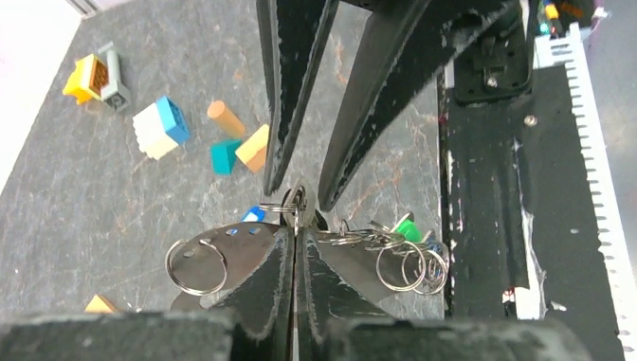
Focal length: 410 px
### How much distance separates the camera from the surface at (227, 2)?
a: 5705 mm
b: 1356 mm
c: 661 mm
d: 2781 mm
c: 661 mm

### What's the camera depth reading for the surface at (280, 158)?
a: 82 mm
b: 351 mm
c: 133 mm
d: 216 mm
c: 133 mm

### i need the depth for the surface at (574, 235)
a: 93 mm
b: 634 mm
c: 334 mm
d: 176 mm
c: 334 mm

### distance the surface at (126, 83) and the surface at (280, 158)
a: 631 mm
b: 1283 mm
a: 631 mm

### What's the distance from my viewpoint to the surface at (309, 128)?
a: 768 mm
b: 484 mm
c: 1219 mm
b: 484 mm

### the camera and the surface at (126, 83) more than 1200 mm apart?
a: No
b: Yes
a: No

